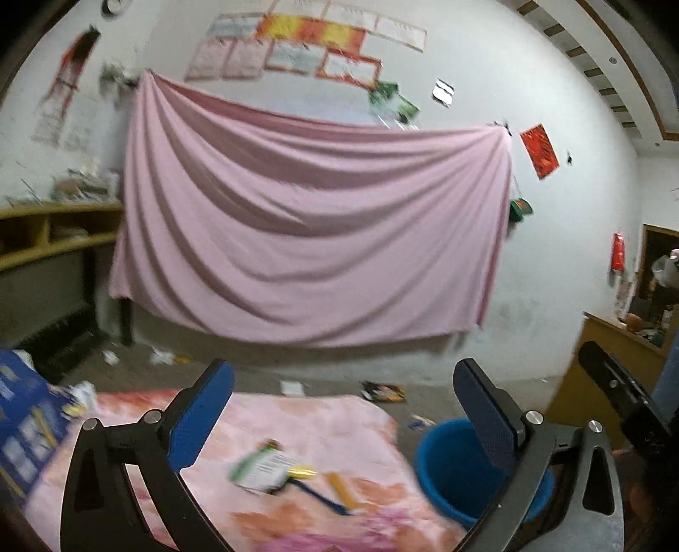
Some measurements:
Distance of the spot at x=450, y=102 from the lens, in centimetres? Tell me briefly.
Answer: Roughly 99.3cm from the viewpoint.
Distance of the spot at x=223, y=426 from the lens, in centimetres? Tell me briefly.
Answer: Roughly 28.1cm from the viewpoint.
Distance of the spot at x=153, y=396 from the lens, in centimetres? Tell me briefly.
Answer: Roughly 28.0cm from the viewpoint.
Distance of the spot at x=371, y=141 from the lens, in centimetres? Tell me briefly.
Answer: Roughly 95.7cm from the viewpoint.
Distance of the spot at x=467, y=466 from the lens, in centimetres? Tell me briefly.
Answer: Roughly 41.7cm from the viewpoint.
Distance of the spot at x=262, y=321 from the lens, in centimetres? Tell me briefly.
Answer: Roughly 102.1cm from the viewpoint.
Give me the direct distance from the spot at x=362, y=88 to the spot at x=371, y=141. (in centimetres) Tell me briefly.
Answer: Close to 29.4cm.
